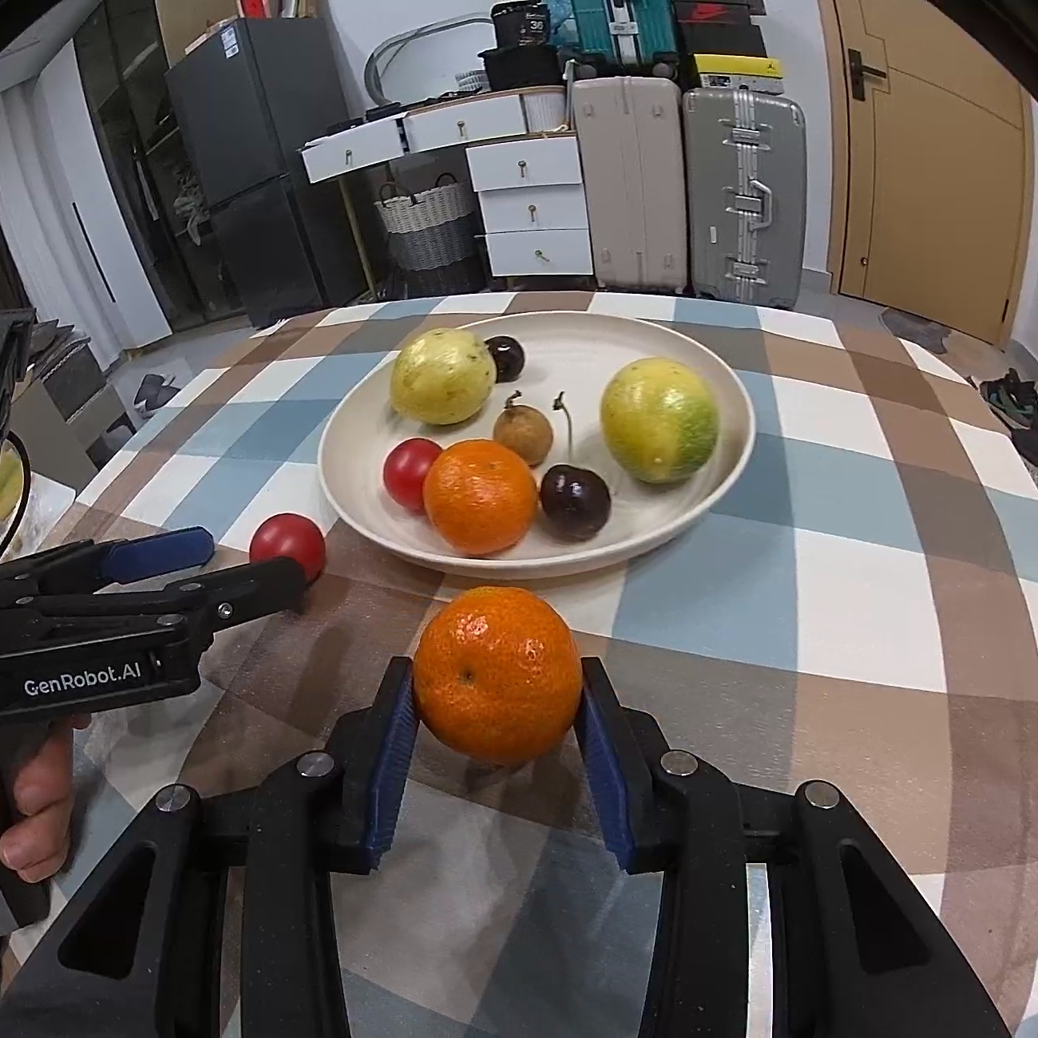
<question>Which is safer from a crop that removes the top part of the photo, the red tomato at (406, 466) or the tangerine at (495, 661)?</question>
<answer>The tangerine</answer>
<question>Cutting a taut straight cable from the camera to each object, which object, the dark cherry at (575, 495) or the tangerine at (495, 661), gets the shorter cable?</question>
<answer>The tangerine</answer>
<question>Sorting items by how far they are from the camera, closest first, does the tangerine at (495, 661) come after the dark cherry at (575, 495)?</question>
<answer>No</answer>
<question>Measuring each object's horizontal distance from the right edge of the image, which is closer, the red tomato at (406, 466) or the dark cherry at (575, 495)?</question>
<answer>The dark cherry</answer>
<question>Which object has less sideways clearance from the picture's left border, the red tomato at (406, 466) or the dark cherry at (575, 495)?</question>
<answer>The red tomato</answer>
